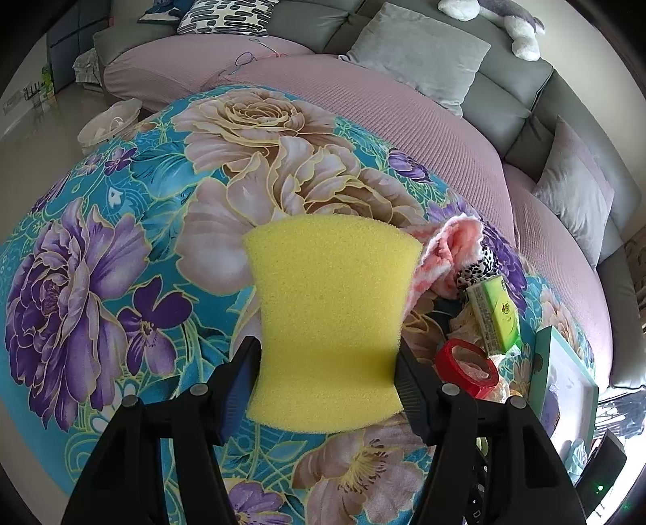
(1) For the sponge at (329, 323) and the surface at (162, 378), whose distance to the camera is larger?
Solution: surface at (162, 378)
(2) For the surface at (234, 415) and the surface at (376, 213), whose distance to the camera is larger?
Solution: surface at (376, 213)
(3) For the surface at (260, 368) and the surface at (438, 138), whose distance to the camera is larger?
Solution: surface at (438, 138)
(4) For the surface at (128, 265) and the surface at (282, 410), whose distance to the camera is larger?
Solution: surface at (128, 265)
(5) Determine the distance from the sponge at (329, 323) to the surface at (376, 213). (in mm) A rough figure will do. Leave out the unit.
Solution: 184
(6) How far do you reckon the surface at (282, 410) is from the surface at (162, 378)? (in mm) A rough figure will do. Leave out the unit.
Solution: 103
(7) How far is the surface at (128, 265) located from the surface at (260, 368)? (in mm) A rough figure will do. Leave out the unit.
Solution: 157
